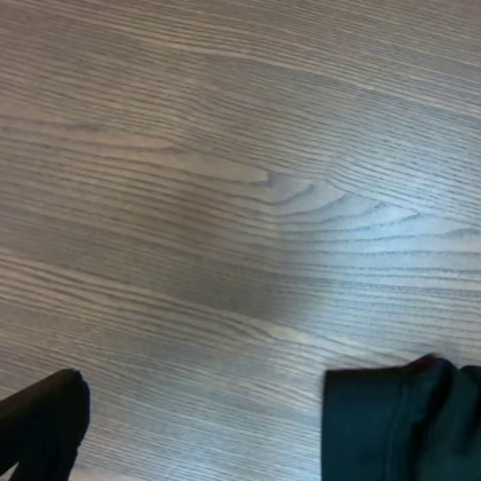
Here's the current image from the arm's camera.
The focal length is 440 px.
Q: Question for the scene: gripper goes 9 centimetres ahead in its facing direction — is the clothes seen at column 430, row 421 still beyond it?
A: yes
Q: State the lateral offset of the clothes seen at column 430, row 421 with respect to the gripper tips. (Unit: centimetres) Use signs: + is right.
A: 11.3
